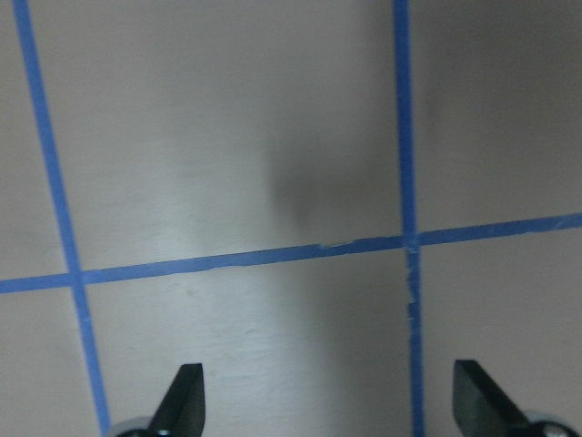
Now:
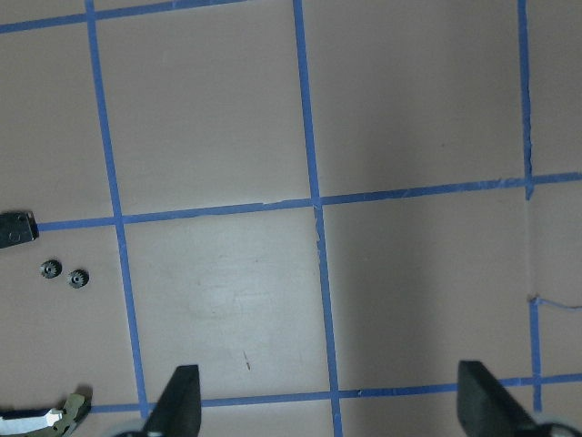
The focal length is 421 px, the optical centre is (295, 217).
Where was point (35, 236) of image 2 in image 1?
out of view
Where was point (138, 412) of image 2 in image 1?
out of view
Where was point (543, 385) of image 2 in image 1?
out of view
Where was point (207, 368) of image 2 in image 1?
out of view
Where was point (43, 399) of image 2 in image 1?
out of view
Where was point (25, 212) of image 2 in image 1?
out of view
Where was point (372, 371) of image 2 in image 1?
out of view
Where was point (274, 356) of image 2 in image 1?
out of view
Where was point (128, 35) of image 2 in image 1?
out of view
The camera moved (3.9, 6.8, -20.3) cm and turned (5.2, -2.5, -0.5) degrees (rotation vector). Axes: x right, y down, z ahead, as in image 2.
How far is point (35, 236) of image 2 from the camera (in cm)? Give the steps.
Match in image 1: out of view, so can't triangulate
Depth by eye ≈ 51.4 cm
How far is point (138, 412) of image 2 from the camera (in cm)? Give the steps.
Match in image 1: out of view, so can't triangulate
Depth by eye ≈ 53.4 cm
